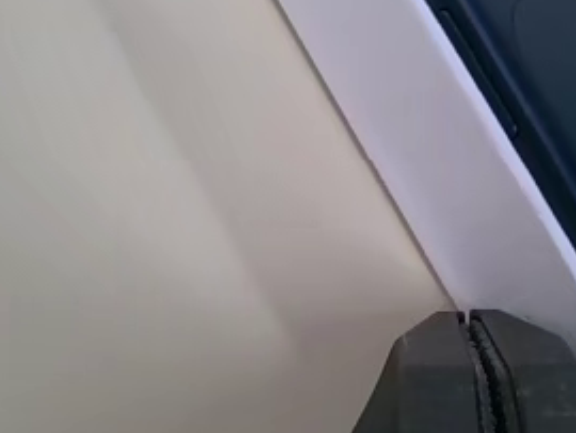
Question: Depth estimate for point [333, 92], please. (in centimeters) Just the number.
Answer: 11

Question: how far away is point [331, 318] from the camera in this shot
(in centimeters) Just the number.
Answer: 10

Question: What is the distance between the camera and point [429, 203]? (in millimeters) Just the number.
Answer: 100

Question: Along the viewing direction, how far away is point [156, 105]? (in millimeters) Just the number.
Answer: 104

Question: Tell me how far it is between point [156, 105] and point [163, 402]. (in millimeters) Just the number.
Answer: 36

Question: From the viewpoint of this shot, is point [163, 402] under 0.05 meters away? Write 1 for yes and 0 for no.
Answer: 0

